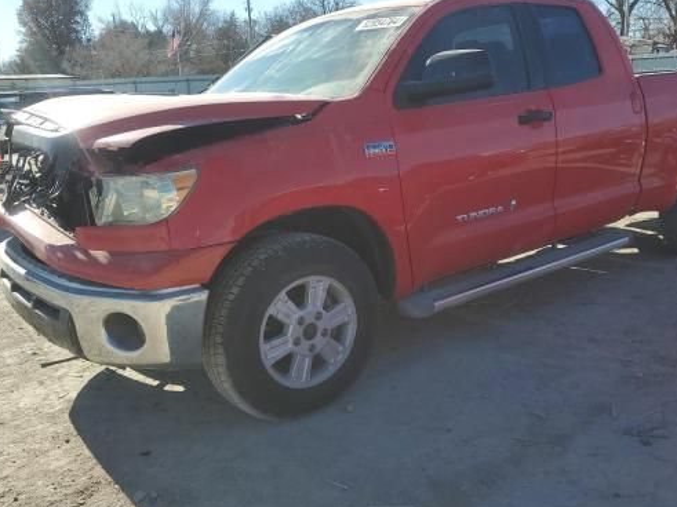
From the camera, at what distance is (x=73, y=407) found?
3667 mm

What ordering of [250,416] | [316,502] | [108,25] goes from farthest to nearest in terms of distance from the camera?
[108,25] → [250,416] → [316,502]

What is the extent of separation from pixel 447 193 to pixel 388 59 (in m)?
0.75

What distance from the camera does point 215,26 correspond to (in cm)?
6589

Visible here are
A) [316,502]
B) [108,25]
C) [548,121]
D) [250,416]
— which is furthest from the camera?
[108,25]

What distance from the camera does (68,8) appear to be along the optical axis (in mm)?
73159

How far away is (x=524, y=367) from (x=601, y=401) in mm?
517

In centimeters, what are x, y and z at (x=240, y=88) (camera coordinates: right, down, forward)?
(-59, -100, 427)

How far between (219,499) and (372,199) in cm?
149

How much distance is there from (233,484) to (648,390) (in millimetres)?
2037

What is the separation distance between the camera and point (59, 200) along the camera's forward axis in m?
3.24

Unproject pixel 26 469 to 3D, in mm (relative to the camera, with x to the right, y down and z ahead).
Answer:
(-1334, 924, 3116)

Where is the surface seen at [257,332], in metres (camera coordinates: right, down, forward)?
(-0.35, 0.34, 3.08)

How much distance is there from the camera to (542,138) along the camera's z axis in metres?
4.07

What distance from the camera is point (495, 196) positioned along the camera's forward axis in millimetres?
3888

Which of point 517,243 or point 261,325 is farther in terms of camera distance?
point 517,243

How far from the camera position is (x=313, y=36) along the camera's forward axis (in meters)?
4.30

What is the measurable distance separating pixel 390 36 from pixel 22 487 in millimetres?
2725

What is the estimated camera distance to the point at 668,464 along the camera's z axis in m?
2.77

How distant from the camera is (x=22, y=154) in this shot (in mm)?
3767

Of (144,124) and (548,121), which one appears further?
(548,121)

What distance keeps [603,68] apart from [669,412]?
2.43m

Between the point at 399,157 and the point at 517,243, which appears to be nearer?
the point at 399,157
